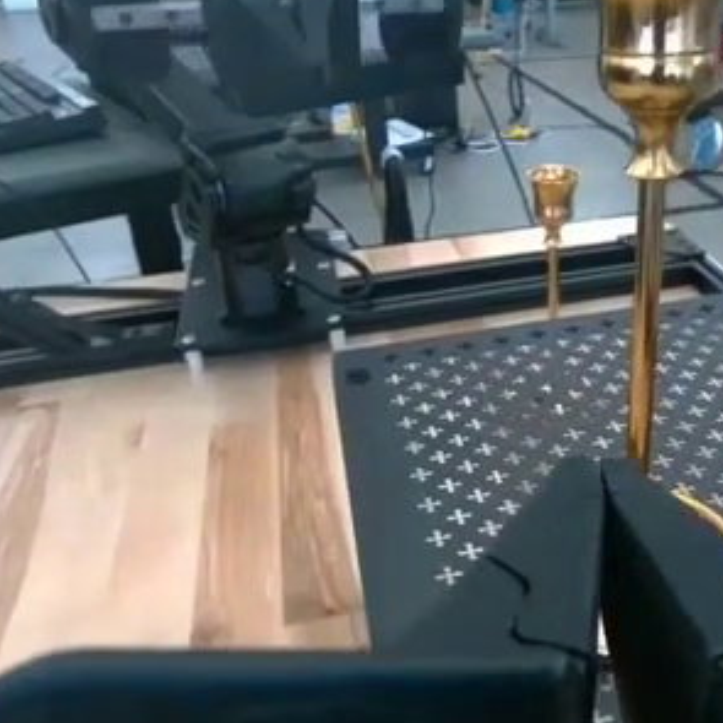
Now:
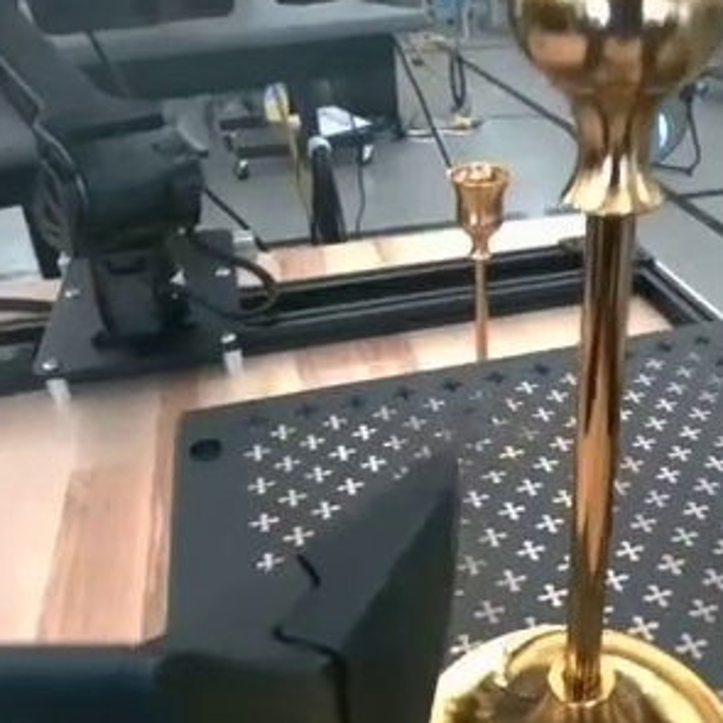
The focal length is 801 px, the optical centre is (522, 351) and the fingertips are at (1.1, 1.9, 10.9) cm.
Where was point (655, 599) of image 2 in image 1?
[693, 472]
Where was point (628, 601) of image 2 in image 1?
[673, 474]
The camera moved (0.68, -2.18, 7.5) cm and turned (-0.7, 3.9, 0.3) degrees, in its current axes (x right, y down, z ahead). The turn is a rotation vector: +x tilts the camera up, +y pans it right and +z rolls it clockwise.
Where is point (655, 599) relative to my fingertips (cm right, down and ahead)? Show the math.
Same point in image 1: (693, 472)
Lens distortion: small
With the camera's turn undone = (693, 472) rotated by (0.7, -3.9, -0.3) degrees = (637, 460)
Shift in y = 460 - 599 = -139 px
Pixels from centre = 460 - 351 = 109 px
Depth = (focal length * move down - pixels from centre * move ahead) / shift = (801 * (-2.18) - 109 * 7.5) / (-139) = (-1746.18 - 817.5) / (-139) = -2563.68 / (-139) = 18.4 cm
Right of the camera = (x - centre x) * depth / focal length = (655 - 522) * 18.4 / 801 = 3.1 cm
Down from the camera = (y - centre y) * depth / focal length = (599 - 351) * 18.4 / 801 = 5.7 cm
From the fingertips = (right, down, depth) - fingertips = (3.1, 5.7, 18.4) - (1.1, 1.9, 10.9) = (2.0, 3.8, 7.5) cm
Is that point where the fingertips would close? no
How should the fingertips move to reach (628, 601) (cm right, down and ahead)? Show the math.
Same point in image 1: (673, 474)
Lens distortion: small
With the camera's turn undone = (673, 474) rotated by (0.7, -3.9, -0.3) degrees = (618, 462)
Shift in y = 462 - 601 = -139 px
Pixels from centre = 462 - 351 = 111 px
Depth = (focal length * move down - pixels from centre * move ahead) / shift = (801 * (-2.18) - 111 * 7.5) / (-139) = (-1746.18 - 832.5) / (-139) = -2578.68 / (-139) = 18.6 cm
Right of the camera = (x - centre x) * depth / focal length = (628 - 522) * 18.6 / 801 = 2.5 cm
Down from the camera = (y - centre y) * depth / focal length = (601 - 351) * 18.6 / 801 = 5.8 cm
From the fingertips = (right, down, depth) - fingertips = (2.5, 5.8, 18.6) - (1.1, 1.9, 10.9) = (1.4, 3.9, 7.7) cm
Is that point where the fingertips would close? no
